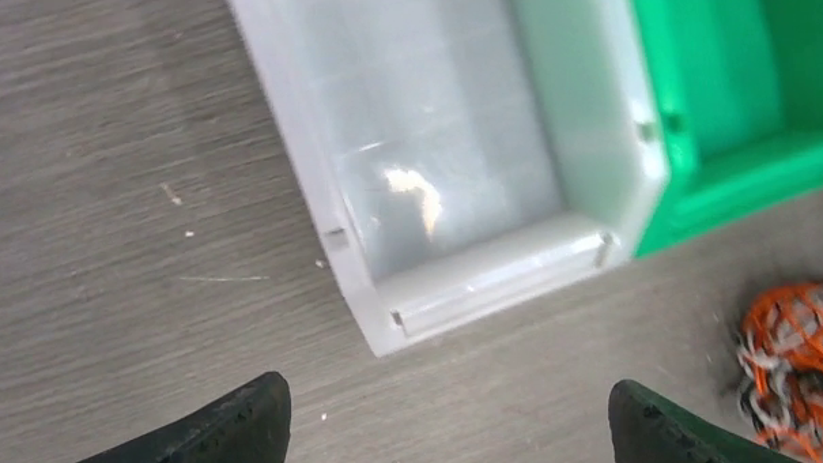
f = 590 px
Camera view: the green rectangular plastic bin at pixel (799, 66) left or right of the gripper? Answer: Right.
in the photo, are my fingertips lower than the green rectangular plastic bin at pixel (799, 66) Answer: Yes.
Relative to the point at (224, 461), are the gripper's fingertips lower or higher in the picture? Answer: The gripper's fingertips are higher in the picture.
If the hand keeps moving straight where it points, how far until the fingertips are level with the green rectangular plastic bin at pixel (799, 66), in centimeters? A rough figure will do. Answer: 18 centimeters from the fingertips.
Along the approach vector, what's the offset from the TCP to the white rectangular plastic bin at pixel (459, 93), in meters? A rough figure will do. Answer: It's 0.16 meters.
